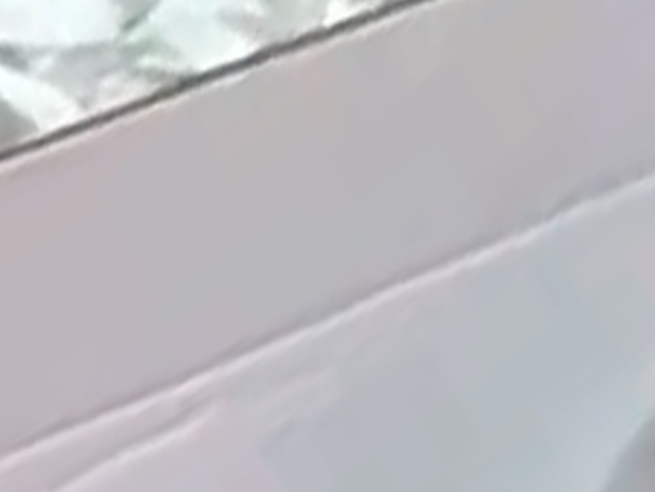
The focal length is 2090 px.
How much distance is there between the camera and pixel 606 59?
42.2 centimetres

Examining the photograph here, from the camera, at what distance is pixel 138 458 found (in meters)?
0.411

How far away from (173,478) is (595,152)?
4.33 inches

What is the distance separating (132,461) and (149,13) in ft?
0.298

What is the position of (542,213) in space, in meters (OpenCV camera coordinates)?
(0.045, -0.007, 0.437)

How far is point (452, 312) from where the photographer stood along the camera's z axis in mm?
441

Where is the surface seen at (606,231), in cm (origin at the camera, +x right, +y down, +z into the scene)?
(6.0, -0.3, 45.1)

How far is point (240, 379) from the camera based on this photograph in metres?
0.414

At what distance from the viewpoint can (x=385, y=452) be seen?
454 mm

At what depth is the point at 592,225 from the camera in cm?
44.7

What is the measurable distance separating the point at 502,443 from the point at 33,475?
0.122 metres

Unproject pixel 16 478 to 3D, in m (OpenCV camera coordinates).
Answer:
(-0.059, 0.044, 0.394)

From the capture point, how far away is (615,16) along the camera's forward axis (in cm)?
41.6

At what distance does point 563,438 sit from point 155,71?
0.164 meters

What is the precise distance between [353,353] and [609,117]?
7.2 cm

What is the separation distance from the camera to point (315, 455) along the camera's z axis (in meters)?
0.441

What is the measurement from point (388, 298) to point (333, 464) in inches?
1.66

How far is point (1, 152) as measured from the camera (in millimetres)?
344
